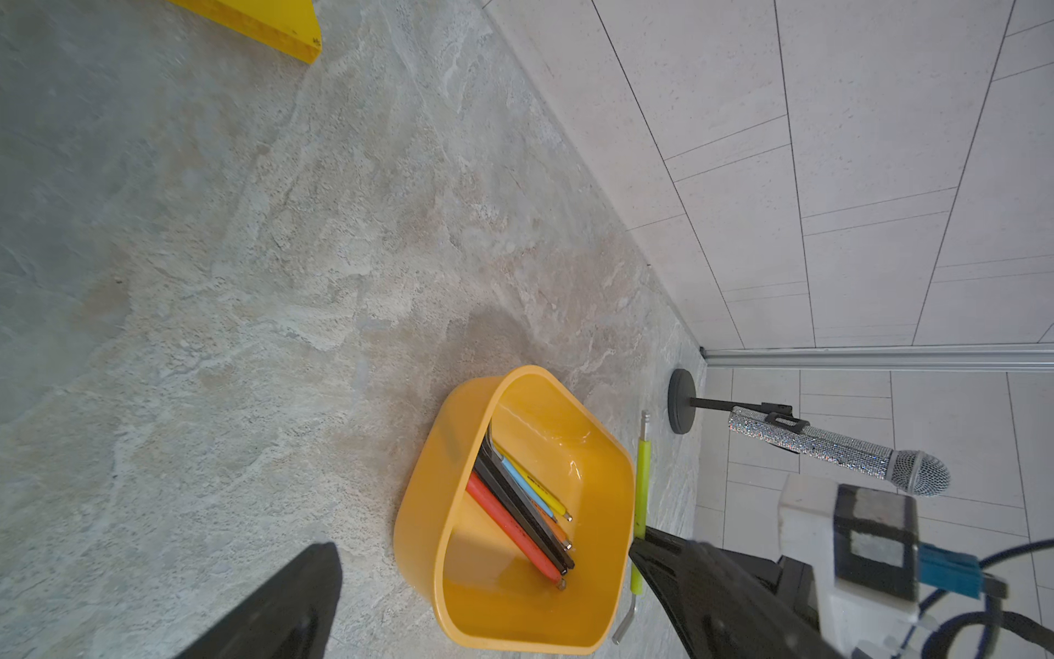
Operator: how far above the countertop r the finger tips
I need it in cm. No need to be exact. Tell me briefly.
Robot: I'd estimate 16 centimetres.
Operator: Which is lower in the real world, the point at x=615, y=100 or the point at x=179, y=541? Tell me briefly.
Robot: It's the point at x=179, y=541.
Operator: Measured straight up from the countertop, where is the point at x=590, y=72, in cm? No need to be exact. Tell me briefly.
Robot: Its height is 4 centimetres.
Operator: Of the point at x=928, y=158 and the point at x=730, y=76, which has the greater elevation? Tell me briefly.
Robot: The point at x=928, y=158 is higher.
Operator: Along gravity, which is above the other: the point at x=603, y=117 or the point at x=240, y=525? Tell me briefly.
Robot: The point at x=603, y=117 is higher.
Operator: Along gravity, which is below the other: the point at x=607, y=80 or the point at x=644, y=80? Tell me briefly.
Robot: It's the point at x=607, y=80.
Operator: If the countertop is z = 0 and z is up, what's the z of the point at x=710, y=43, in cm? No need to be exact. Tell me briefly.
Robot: It's 14 centimetres up.
